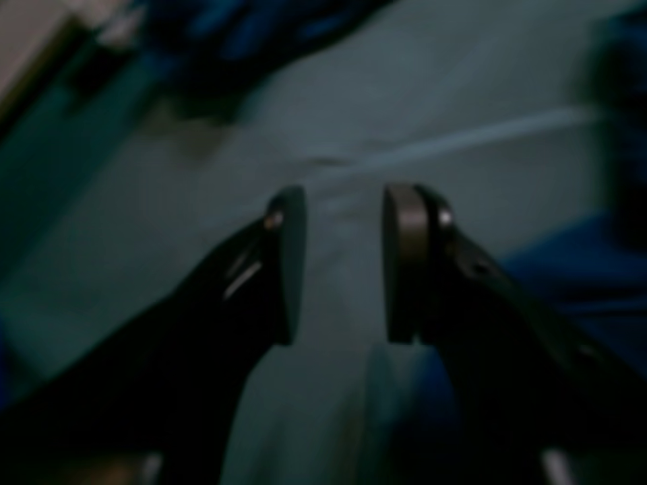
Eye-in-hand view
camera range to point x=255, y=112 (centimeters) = 22
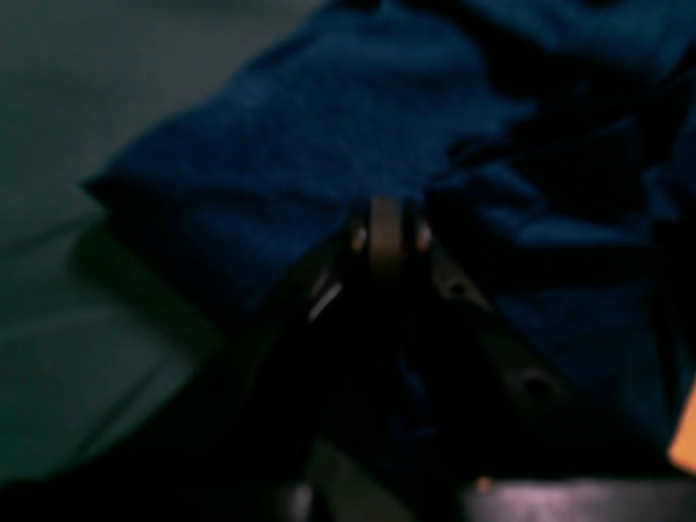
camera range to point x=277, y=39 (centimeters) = 14
